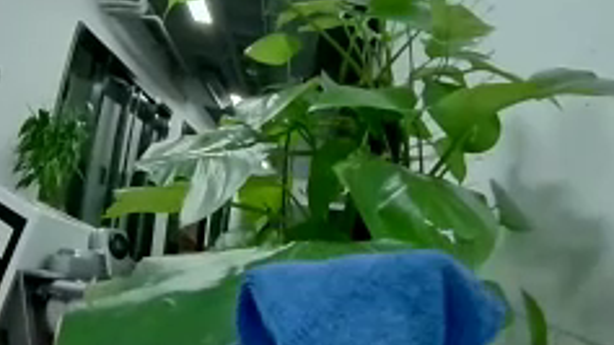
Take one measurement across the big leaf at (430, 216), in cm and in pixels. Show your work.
Physical size ~ 12.6 cm
Endpoints: (345, 185), (493, 239)
Size in the image = sqrt((493 - 345)**2 + (239 - 185)**2) = 158 px
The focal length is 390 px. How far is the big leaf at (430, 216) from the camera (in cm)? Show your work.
Depth = focal length * physical size / size in the image = 390 * 12.6 / 158 = 31.1 cm
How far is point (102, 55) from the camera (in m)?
3.481
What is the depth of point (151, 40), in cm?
447.4
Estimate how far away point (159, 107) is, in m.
4.846
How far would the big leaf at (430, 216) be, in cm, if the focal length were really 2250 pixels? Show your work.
Depth = focal length * physical size / size in the image = 2250 * 12.6 / 158 = 179.4 cm
